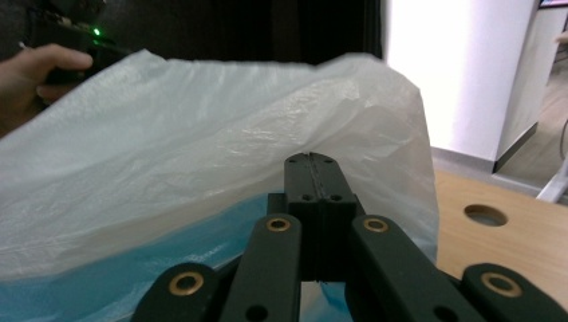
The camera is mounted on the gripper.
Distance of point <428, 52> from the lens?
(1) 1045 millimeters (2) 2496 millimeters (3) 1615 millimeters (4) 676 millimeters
(3) 1615 millimeters

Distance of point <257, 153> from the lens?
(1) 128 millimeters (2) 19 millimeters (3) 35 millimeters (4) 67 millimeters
(1) 128 millimeters

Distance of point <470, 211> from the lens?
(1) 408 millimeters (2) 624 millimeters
(1) 408 millimeters

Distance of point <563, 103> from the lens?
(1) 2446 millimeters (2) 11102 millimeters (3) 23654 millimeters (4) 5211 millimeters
(1) 2446 millimeters

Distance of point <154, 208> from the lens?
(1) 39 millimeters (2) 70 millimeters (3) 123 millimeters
(3) 123 millimeters

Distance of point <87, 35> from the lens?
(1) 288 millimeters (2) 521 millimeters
(1) 288 millimeters

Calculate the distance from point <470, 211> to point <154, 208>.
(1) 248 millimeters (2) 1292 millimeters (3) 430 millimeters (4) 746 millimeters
(3) 430 millimeters

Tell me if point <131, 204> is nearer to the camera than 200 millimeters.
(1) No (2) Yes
(2) Yes

